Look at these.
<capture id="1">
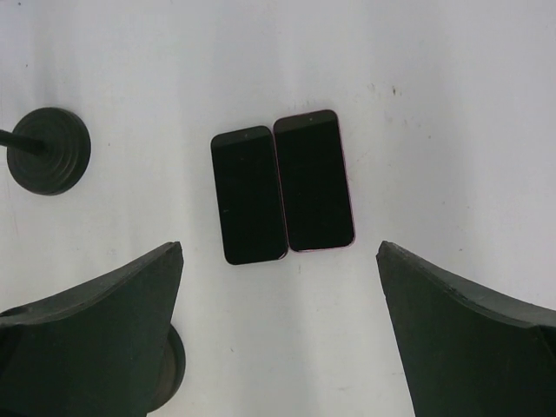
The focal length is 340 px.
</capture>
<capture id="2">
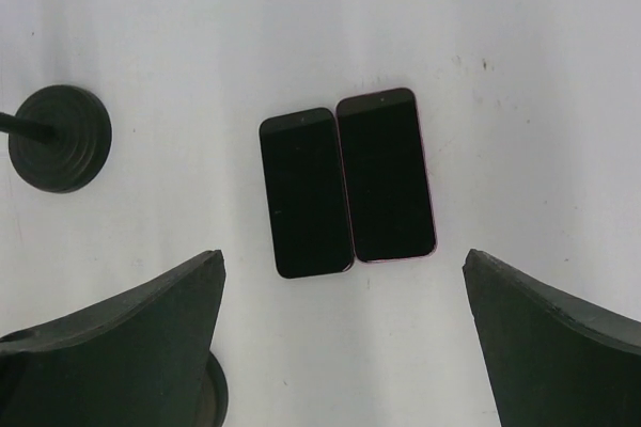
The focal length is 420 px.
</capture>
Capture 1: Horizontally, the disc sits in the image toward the left.
